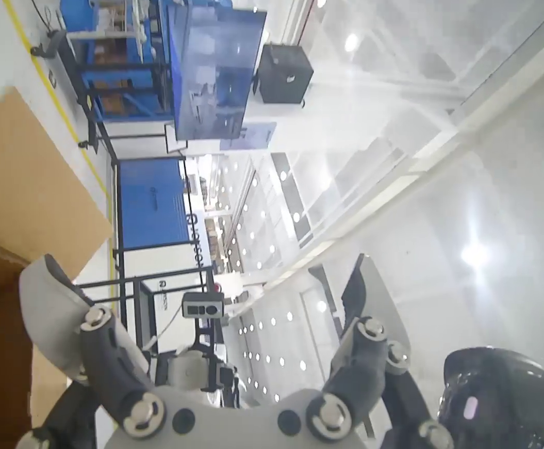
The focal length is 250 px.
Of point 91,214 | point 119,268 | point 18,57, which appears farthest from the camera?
point 119,268

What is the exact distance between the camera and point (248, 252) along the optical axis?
7592 millimetres

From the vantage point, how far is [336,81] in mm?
4103

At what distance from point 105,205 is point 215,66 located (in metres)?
2.089

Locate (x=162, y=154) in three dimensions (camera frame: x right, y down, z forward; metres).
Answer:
(-1.623, -1.046, 3.566)

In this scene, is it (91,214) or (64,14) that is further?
(64,14)

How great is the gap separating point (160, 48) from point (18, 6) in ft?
5.517

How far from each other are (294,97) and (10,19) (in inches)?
125.19

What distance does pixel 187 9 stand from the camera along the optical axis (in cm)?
189.3

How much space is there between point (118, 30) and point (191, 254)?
2.699 m

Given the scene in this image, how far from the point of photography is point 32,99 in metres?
1.548

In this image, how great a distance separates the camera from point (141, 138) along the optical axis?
3.207m

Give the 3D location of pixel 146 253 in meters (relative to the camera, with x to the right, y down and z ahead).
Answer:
(-1.677, 0.375, 3.108)

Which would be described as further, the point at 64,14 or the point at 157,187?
the point at 157,187

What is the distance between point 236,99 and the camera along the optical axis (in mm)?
2778

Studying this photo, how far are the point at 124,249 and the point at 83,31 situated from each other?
7.936 feet

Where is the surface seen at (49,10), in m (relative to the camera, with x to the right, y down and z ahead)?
(-1.892, -1.880, 1.848)

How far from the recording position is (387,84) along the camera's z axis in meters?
4.392

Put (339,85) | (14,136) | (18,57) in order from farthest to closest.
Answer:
(339,85) → (18,57) → (14,136)

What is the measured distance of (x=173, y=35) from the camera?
200.1 centimetres

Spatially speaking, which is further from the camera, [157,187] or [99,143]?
[157,187]

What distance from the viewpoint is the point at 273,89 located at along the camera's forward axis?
3522 mm

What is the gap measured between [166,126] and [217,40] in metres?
1.225
